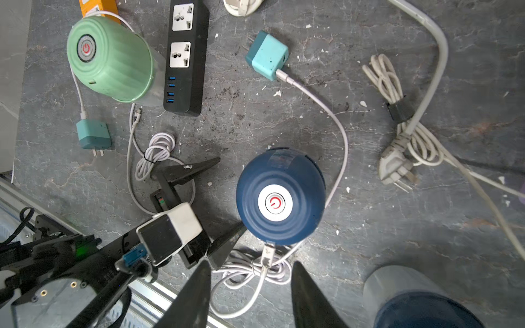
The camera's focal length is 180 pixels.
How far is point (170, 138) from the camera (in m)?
0.307
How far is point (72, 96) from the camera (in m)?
0.384
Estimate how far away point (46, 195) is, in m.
0.421
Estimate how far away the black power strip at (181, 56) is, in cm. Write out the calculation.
True size ≈ 5.7 cm
Edge pixels: (166, 55), (205, 58)
Size in pixels = √((205 - 166)² + (58 - 55)²) = 39 px
Distance = focal length · true size / size in pixels = 180 · 5.7 / 39 = 26.3 cm
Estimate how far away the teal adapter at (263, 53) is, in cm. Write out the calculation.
True size ≈ 5.0 cm
Edge pixels: (250, 46), (283, 65)
Size in pixels = √((283 - 250)² + (65 - 46)²) = 38 px
Distance = focal length · true size / size in pixels = 180 · 5.0 / 38 = 23.7 cm
